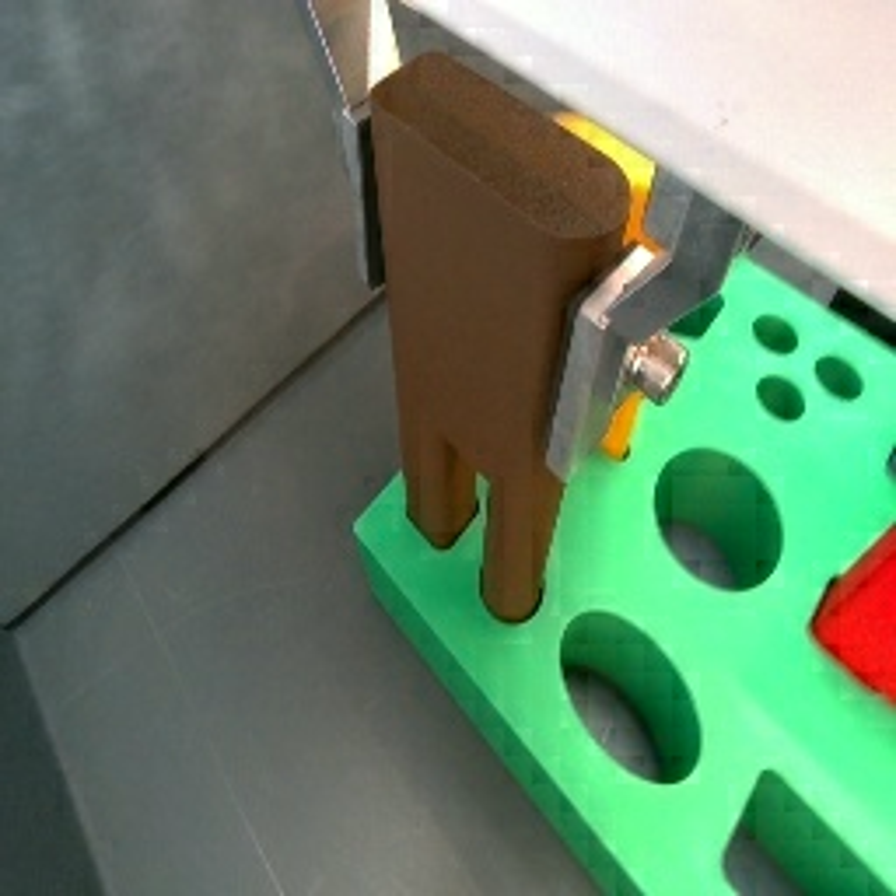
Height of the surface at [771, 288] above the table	2.0 in
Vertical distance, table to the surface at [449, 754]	0.0 in
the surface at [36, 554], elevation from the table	0.6 in
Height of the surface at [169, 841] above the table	0.0 in
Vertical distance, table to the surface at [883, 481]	2.0 in
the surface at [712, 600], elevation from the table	2.0 in
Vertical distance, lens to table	10.0 in
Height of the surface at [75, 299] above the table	2.7 in
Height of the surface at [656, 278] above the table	7.2 in
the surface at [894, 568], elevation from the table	3.7 in
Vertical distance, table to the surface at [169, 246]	2.6 in
